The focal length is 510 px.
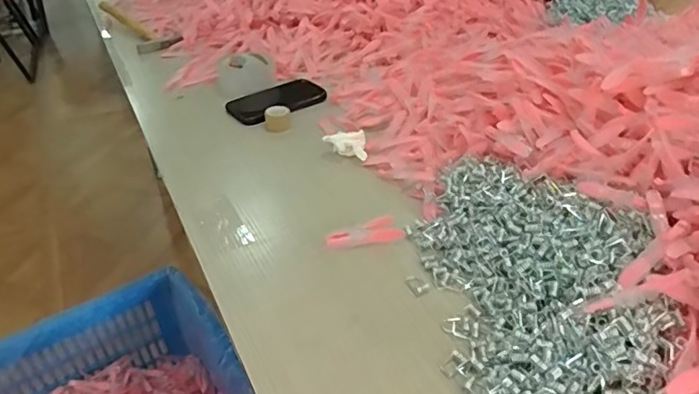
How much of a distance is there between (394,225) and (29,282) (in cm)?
141.5

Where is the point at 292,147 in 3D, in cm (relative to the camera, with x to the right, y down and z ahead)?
(-7.6, -6.7, 68.4)

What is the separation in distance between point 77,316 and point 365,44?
2.311ft

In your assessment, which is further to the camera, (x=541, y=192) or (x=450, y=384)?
(x=541, y=192)

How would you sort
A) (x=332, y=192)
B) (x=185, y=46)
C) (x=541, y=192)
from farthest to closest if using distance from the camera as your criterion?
(x=185, y=46), (x=332, y=192), (x=541, y=192)

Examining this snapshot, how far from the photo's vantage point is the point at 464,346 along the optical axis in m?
0.420

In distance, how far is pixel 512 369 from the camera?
39.0 cm

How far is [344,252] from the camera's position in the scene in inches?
20.21

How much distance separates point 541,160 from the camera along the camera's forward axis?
53.7 centimetres

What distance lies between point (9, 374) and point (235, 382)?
1.301 ft

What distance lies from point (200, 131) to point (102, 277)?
1.030 meters

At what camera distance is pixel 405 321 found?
44.7cm

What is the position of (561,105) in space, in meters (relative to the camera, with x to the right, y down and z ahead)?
(0.247, -0.106, 0.588)

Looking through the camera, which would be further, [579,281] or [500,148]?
[500,148]

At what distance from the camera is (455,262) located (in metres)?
0.492

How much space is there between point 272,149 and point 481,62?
308 mm

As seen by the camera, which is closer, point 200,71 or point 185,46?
point 200,71

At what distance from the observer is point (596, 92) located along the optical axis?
1.776ft

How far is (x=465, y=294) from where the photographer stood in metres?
0.469

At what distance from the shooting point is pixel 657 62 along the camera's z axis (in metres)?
0.524

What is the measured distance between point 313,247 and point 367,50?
0.511 m

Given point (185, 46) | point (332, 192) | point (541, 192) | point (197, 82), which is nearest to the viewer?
point (541, 192)

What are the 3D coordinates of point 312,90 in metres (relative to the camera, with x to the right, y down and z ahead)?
(-0.059, -0.170, 0.814)
